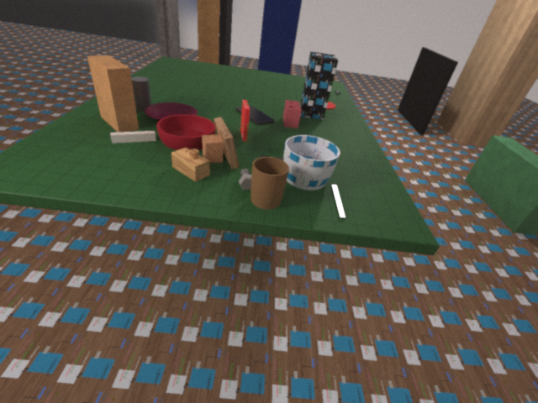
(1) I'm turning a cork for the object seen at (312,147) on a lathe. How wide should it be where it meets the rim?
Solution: 115 millimeters
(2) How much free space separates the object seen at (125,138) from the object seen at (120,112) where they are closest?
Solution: 37 millimeters
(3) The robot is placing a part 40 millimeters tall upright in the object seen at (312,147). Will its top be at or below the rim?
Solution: yes
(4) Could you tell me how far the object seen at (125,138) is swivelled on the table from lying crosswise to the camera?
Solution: 22°
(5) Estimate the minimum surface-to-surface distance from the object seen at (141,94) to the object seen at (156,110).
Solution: 13 millimeters
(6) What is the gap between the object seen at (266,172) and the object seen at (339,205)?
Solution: 118 millimeters
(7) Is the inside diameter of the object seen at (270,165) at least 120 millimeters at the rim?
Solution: no
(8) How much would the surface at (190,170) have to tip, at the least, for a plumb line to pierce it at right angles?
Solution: 89°
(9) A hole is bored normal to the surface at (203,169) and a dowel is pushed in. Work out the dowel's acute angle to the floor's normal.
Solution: 89°
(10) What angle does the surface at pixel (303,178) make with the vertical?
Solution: 10°
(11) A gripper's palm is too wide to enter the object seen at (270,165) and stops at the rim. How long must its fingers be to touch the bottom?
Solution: 77 millimeters
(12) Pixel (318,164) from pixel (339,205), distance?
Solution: 97 millimeters
